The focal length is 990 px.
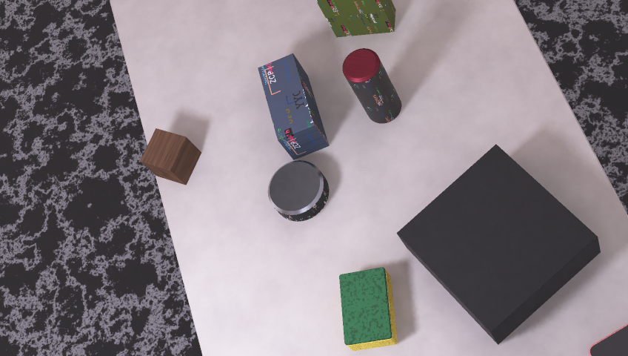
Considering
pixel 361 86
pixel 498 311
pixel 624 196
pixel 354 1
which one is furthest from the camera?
pixel 624 196

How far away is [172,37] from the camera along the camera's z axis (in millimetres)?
1646

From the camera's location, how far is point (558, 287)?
1.26 metres

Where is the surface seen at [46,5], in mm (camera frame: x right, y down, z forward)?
(-709, -456, 2616)

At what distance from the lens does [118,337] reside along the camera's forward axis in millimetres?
2146

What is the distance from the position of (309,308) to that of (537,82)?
17.81 inches

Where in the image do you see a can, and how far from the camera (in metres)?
(372, 85), 1.352 metres

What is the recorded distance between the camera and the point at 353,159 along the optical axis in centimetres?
144.4

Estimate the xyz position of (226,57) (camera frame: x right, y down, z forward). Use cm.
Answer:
(-14.0, -19.4, 159.3)

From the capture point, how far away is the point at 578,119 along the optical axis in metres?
2.01

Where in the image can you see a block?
[170,156]

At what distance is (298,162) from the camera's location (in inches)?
56.36

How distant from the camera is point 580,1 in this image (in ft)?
6.94

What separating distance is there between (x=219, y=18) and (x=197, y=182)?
11.63 inches

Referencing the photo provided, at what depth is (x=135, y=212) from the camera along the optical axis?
2262 millimetres

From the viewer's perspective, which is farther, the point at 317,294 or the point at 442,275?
the point at 317,294

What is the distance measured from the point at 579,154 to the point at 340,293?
1.235ft

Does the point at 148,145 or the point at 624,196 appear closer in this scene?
the point at 148,145

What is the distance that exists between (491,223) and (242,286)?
0.38 metres
